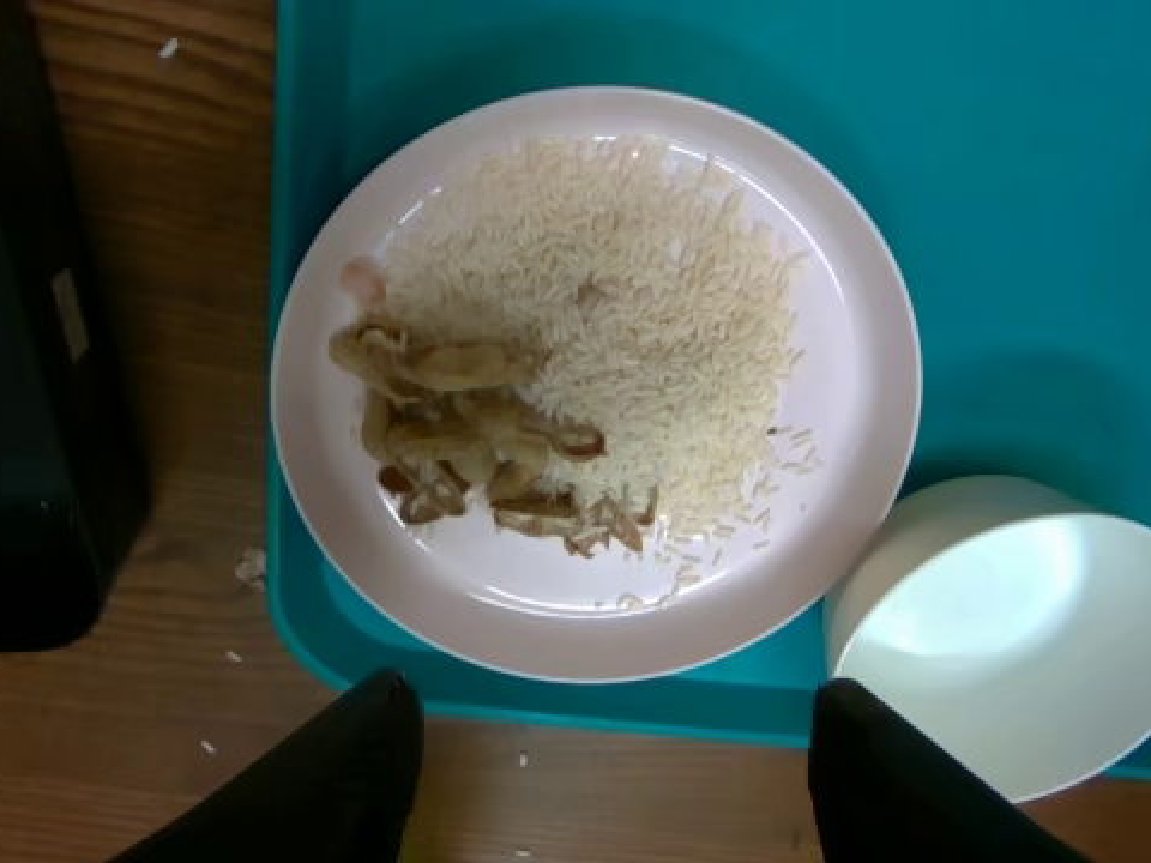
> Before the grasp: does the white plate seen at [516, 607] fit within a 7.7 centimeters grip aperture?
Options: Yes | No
No
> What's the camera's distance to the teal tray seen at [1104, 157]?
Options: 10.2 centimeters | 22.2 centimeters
22.2 centimeters
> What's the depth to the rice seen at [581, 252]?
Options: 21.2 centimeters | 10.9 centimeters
21.2 centimeters
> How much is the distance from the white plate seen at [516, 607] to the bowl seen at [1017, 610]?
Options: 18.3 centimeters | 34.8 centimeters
18.3 centimeters
